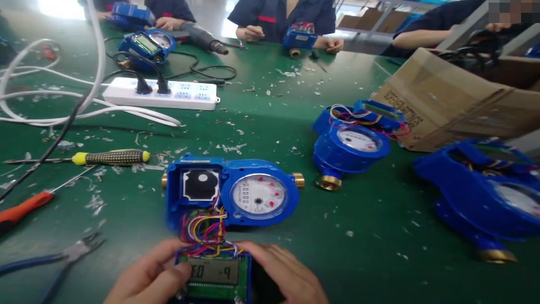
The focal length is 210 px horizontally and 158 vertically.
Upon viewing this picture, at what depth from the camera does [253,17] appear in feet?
2.746

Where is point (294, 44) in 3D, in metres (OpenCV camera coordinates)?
(0.088, -0.507, 0.712)

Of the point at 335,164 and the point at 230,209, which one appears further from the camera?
the point at 335,164

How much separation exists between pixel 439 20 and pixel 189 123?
3.865 ft

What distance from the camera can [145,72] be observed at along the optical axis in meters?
0.478

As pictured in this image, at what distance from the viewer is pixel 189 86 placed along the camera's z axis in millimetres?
438

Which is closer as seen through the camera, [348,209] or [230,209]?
[230,209]

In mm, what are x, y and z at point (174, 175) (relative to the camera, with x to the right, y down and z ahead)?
(-106, 35, 221)

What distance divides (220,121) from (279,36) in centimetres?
85.8

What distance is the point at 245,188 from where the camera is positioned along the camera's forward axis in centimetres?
24.6

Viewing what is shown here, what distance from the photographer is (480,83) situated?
1.228 feet

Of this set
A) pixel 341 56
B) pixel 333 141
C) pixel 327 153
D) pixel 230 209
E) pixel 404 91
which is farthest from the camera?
pixel 341 56

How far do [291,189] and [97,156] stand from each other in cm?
28.3

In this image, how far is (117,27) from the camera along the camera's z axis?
2.020ft

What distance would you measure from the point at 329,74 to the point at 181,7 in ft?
2.779

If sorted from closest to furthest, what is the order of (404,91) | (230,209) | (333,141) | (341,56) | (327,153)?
(230,209) → (333,141) → (327,153) → (404,91) → (341,56)

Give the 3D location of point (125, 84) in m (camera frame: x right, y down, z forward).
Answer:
(-0.312, -0.193, 0.382)

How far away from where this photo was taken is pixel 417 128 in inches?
18.93

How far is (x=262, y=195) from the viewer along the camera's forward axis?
9.87 inches

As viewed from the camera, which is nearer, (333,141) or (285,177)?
(285,177)

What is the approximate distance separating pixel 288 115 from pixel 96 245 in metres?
0.447

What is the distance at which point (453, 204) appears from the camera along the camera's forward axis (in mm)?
359

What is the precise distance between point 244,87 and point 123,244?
49.9cm
